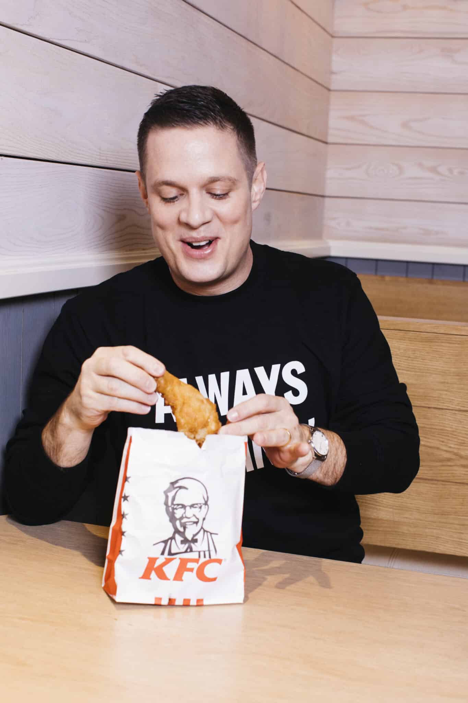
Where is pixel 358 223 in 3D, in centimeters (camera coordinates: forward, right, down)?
(297, 50, -52)

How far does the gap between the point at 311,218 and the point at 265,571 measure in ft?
6.75

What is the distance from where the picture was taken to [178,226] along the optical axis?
3.92ft

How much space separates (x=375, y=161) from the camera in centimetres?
290

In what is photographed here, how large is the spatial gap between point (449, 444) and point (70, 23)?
3.69 feet

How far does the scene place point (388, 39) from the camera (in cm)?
283

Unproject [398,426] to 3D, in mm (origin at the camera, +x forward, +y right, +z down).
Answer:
(1217, 273, 125)

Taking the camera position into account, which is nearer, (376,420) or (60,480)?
(60,480)

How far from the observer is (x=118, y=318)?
1.27 metres

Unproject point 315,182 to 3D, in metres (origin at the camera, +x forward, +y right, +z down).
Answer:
(2.82, 0.31, -0.65)

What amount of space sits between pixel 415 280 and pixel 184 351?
1.65 meters

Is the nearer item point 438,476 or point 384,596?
point 384,596

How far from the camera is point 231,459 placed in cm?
83

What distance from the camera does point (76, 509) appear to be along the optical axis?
1.45 m

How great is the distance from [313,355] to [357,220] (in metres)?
1.81

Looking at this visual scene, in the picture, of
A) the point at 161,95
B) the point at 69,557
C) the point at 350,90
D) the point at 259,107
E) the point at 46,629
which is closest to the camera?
the point at 46,629

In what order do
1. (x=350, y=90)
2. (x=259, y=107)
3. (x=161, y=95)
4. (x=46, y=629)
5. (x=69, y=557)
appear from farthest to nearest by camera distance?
(x=350, y=90) > (x=259, y=107) > (x=161, y=95) > (x=69, y=557) > (x=46, y=629)

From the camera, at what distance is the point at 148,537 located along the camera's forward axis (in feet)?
2.67

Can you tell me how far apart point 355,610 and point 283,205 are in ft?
5.93

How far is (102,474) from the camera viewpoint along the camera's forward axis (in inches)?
53.1

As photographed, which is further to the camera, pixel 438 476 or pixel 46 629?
pixel 438 476

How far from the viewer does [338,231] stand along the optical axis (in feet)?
9.83

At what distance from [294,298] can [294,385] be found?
0.17 meters
